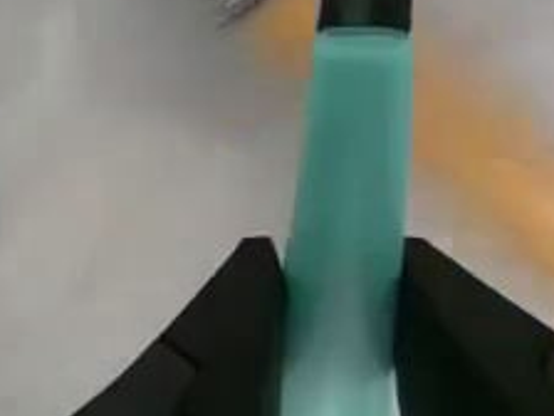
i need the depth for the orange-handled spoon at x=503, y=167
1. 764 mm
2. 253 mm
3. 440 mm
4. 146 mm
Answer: 4.
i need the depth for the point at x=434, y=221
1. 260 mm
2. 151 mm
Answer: 2.
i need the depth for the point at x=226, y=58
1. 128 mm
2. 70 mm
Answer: 1.
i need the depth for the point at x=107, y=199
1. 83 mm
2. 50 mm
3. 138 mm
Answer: 3.
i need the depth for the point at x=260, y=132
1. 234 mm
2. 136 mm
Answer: 2.
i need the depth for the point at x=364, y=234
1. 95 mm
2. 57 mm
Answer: 1.
